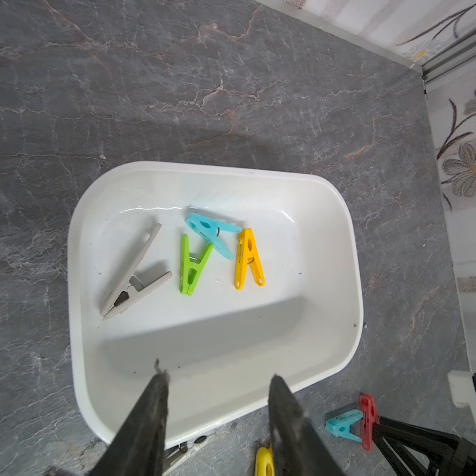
What's the fingertip-to-target distance if the target is the grey clothespin at [115, 304]?
(A) 28 cm
(B) 13 cm
(C) 60 cm
=> B
gap between jaw tips and the green clothespin at [192, 268]?
(A) 14 cm
(B) 8 cm
(C) 24 cm
=> A
Quick one: in the hand's frame, is the red clothespin at [366, 400] up or down from the tool line, and how far?
(A) down 23 cm
(B) up 23 cm
=> A
From the tips of the fingers, how far forward along the approach axis is the red clothespin at [366, 400]?
(A) 29 cm
(B) 21 cm
(C) 10 cm
(D) 14 cm
=> D
teleop check: sideways distance from claw to the red clothespin at [366, 400]?
(A) right 19 cm
(B) left 19 cm
=> A
The blue clothespin at [208, 227] — how far ahead of the fingertips along the approach axis?
(A) 4 cm
(B) 16 cm
(C) 8 cm
(D) 2 cm
=> B
